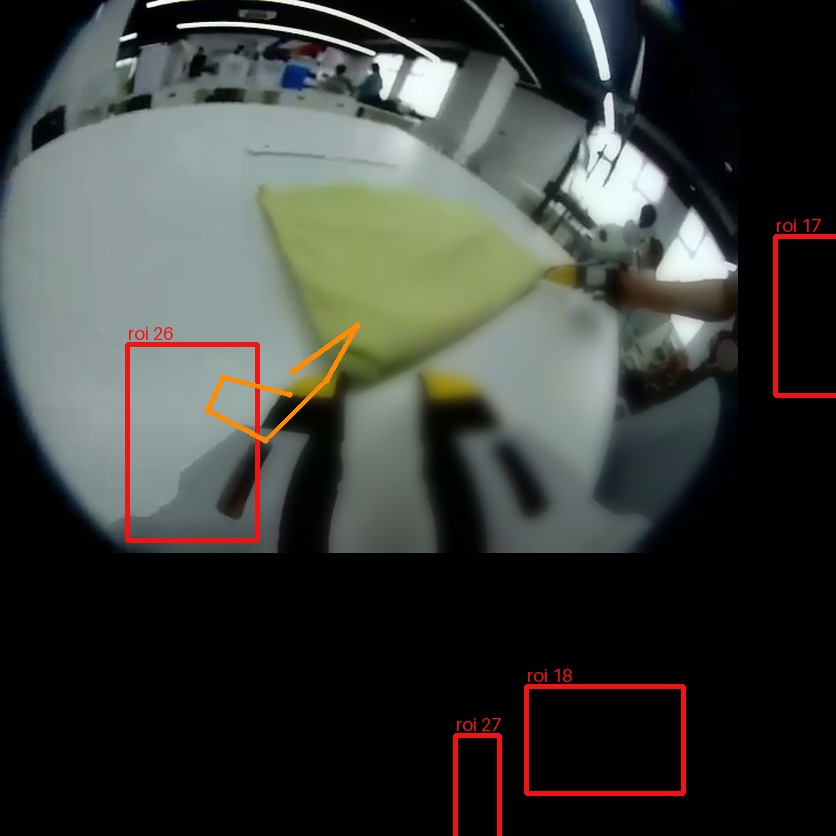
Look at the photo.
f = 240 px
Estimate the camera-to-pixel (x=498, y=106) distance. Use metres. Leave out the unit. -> 3.204
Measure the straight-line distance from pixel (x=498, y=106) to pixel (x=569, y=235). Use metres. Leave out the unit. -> 3.044
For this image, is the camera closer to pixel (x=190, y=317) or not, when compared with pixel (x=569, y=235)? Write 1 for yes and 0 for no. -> 1
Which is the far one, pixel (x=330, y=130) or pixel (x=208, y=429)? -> pixel (x=330, y=130)
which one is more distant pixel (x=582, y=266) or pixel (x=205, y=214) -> pixel (x=582, y=266)
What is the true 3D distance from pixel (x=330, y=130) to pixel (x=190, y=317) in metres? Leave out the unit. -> 0.574
